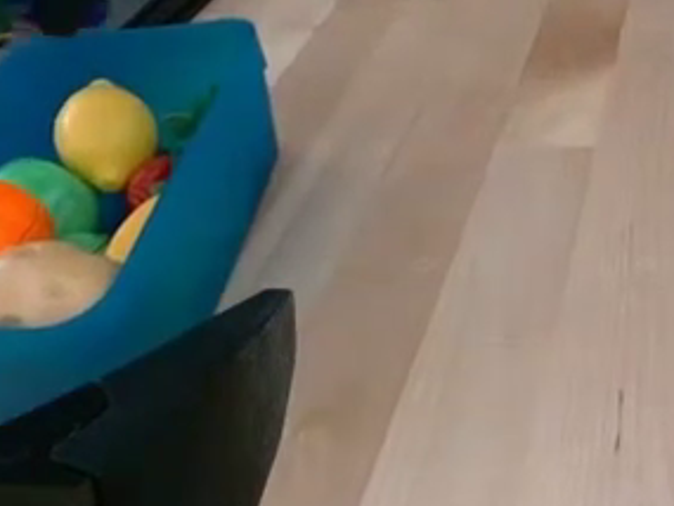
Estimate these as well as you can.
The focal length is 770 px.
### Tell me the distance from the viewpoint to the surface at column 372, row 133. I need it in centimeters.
That's 38.6 cm.

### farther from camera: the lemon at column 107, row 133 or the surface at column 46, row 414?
The lemon at column 107, row 133 sits farther back.

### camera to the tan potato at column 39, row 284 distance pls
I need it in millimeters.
The tan potato at column 39, row 284 sits about 261 mm away.

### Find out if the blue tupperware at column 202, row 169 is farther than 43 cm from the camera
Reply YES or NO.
NO

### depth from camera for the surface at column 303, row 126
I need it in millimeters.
The camera is 404 mm from the surface at column 303, row 126.

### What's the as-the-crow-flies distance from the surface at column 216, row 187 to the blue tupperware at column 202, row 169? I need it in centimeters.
Best guess: 1.5 cm.

